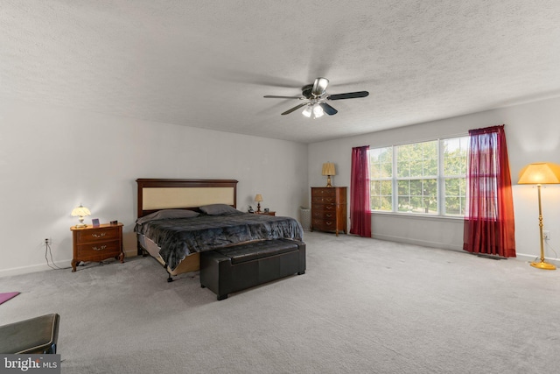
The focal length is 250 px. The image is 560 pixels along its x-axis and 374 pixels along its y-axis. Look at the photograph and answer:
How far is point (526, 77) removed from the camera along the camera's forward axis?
10.3 feet

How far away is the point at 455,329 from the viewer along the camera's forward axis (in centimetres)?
220

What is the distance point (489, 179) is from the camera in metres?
4.43

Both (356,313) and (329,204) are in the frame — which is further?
(329,204)

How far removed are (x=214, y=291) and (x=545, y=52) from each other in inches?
168

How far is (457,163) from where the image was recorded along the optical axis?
4.96m

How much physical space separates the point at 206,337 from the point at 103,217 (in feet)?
11.6

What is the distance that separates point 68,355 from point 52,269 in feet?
9.38

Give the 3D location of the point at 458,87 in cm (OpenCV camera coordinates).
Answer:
(239, -133, 340)

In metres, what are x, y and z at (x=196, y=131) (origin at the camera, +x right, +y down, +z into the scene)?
(-1.84, -1.21, 5.60)

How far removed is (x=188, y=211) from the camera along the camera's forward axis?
16.2 feet

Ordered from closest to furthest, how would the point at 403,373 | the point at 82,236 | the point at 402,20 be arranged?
the point at 403,373, the point at 402,20, the point at 82,236

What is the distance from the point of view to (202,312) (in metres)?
2.55

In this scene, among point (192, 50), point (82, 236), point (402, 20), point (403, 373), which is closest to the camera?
point (403, 373)

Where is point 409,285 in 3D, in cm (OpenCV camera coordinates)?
(161, 124, 318)

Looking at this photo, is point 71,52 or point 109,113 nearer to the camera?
point 71,52

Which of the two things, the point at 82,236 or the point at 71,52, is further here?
the point at 82,236

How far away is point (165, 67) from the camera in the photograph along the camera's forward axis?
112 inches

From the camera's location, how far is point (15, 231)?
3.78m

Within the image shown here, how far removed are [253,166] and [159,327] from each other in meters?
4.64

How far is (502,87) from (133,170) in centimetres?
602

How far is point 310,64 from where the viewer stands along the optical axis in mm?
2734

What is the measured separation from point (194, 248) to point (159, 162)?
103 inches
